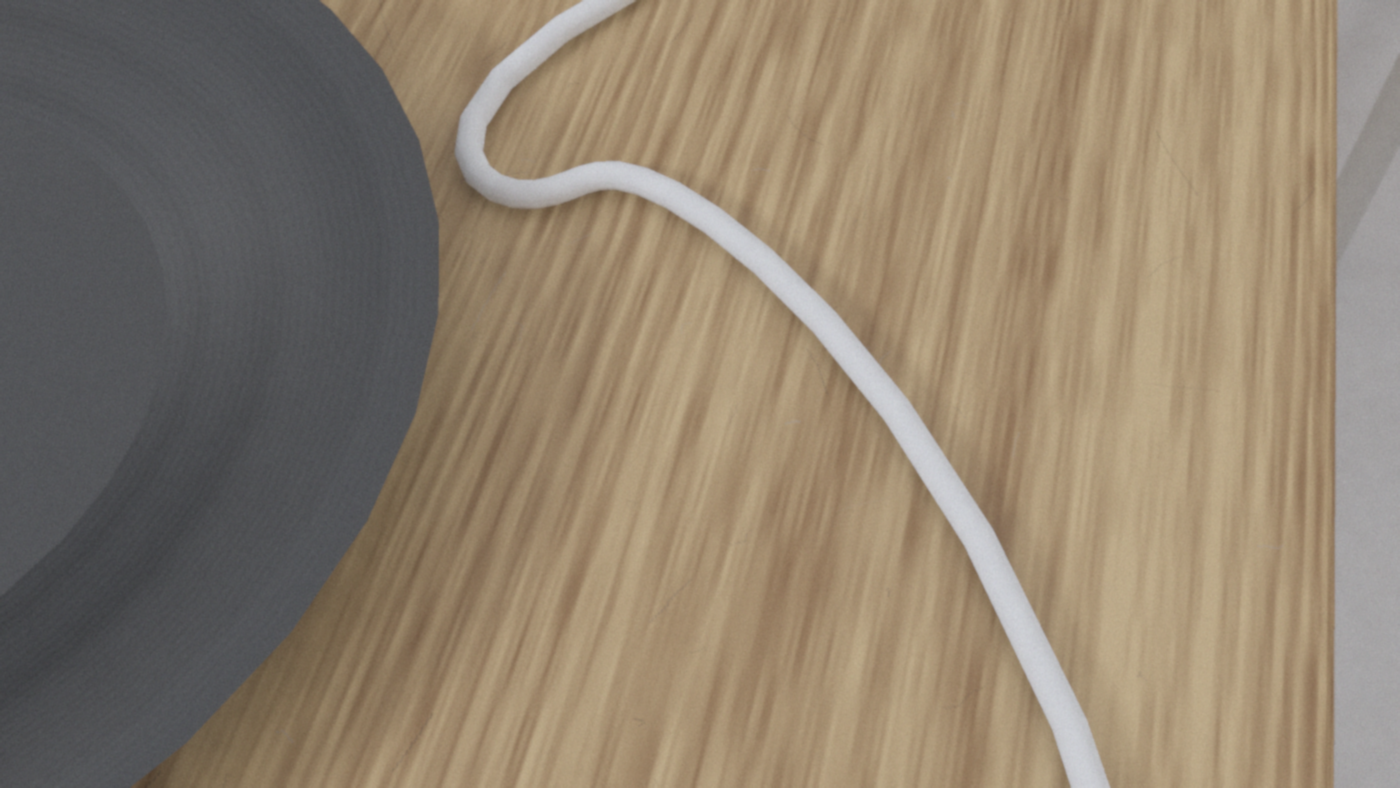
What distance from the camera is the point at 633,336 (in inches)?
11.87

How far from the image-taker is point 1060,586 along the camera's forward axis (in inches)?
10.65

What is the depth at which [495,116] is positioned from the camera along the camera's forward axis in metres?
0.34

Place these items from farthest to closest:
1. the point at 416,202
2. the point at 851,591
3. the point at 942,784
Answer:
the point at 416,202
the point at 851,591
the point at 942,784

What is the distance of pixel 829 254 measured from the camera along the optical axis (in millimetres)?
315

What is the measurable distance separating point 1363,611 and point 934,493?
0.85 meters

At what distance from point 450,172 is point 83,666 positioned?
12.9cm

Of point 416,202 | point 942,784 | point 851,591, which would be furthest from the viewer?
point 416,202

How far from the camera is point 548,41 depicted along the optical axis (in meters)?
0.34

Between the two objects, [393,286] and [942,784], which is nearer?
[942,784]

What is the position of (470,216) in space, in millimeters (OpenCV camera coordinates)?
(-47, -36, 319)

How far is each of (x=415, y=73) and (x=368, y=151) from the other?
0.154ft

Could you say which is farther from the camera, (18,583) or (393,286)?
(393,286)

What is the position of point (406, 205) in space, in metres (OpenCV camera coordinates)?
(-0.055, -0.035, 0.293)

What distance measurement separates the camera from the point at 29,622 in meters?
0.26

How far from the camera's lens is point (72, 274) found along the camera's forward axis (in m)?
0.30

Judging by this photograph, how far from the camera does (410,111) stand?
33.7 centimetres

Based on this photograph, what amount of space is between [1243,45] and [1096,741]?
178 millimetres

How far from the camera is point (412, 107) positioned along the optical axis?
0.34 m

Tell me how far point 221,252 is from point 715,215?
0.316 ft

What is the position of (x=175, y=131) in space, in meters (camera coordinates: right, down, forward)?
(-0.107, -0.054, 0.320)

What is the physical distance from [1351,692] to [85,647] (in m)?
0.91

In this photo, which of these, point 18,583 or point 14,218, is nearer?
point 18,583
